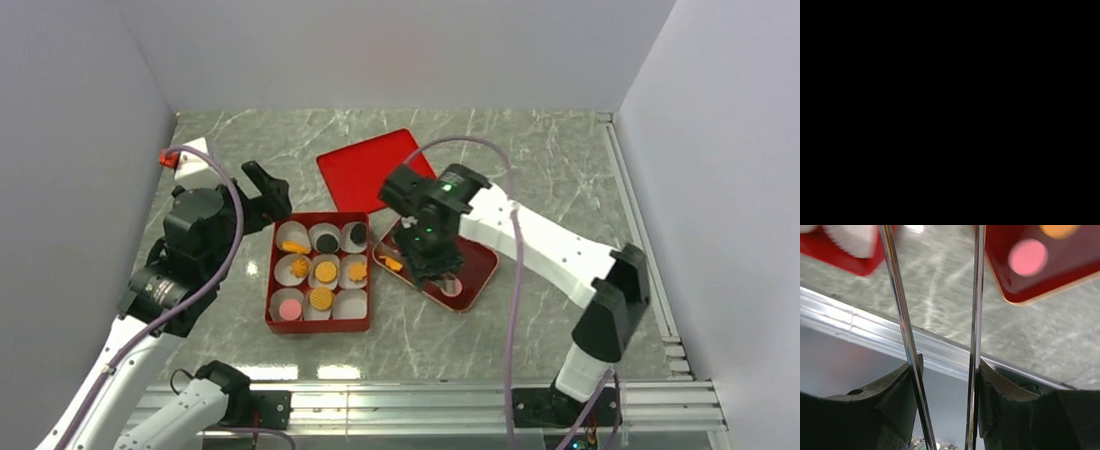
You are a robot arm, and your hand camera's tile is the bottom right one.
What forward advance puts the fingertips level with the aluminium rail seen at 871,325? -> 15.2 cm.
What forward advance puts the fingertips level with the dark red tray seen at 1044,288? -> 13.9 cm.
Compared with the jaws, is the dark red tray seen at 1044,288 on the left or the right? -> Right.
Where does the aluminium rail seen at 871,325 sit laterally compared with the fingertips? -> 14.9 cm left.
